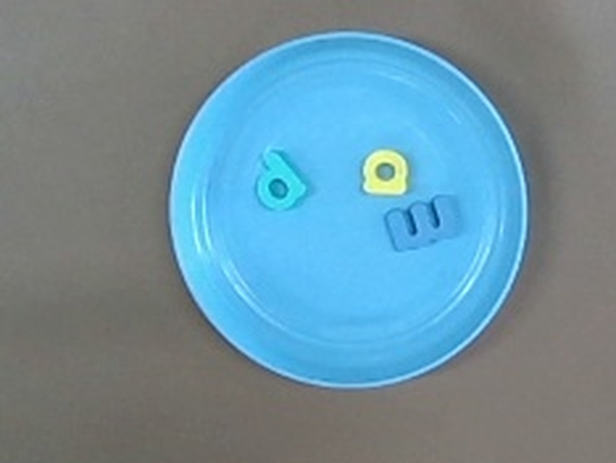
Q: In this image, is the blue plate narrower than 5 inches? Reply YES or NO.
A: NO
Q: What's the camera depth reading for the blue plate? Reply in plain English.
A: Along the camera's viewing axis, the blue plate is 23 inches out.
